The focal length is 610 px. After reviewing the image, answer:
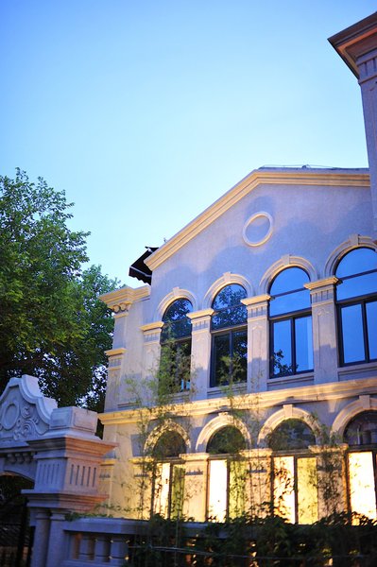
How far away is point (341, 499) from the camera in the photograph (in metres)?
13.0

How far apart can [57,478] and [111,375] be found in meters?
9.94

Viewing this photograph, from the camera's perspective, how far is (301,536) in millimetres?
7566

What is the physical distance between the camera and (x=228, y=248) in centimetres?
1828

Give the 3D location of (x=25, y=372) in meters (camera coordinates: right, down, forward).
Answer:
(-6.97, 3.81, 26.16)

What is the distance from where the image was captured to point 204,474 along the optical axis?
1605cm

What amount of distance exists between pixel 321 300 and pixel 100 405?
18.0 m

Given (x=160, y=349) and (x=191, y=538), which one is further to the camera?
(x=160, y=349)

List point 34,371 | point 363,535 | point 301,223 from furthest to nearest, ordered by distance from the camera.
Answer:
1. point 34,371
2. point 301,223
3. point 363,535

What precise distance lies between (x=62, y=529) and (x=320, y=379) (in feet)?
24.8

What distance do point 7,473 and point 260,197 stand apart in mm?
10533

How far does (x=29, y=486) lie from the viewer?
2291 centimetres

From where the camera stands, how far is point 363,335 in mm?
14516

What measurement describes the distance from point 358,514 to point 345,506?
5251 millimetres

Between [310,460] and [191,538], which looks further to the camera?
[310,460]

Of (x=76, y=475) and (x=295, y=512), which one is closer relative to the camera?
(x=76, y=475)

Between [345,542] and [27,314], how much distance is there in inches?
630

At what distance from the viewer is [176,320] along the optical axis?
18953 mm

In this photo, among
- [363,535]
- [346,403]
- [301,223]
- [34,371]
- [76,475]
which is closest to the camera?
[363,535]

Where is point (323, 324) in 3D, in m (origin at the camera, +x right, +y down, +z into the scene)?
(3.33, 1.01, 15.13)

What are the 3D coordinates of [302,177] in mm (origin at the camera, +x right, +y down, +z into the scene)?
(3161, -2939, 16969)

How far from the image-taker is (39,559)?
30.6 ft

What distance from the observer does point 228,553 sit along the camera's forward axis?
25.1ft
